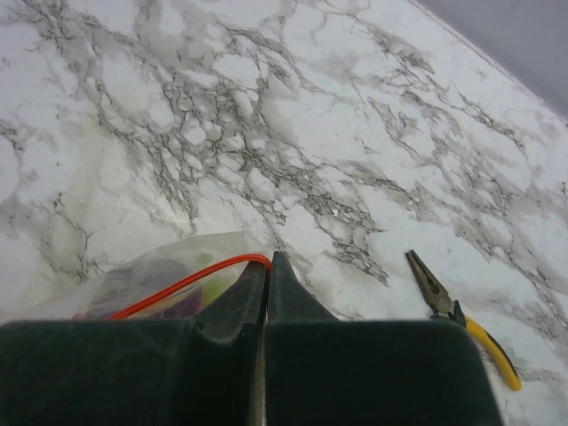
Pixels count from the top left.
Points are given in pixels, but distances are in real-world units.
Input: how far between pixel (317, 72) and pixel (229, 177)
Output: 172 millimeters
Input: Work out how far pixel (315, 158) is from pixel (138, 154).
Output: 188 millimeters
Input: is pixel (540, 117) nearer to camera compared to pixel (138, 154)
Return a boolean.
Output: false
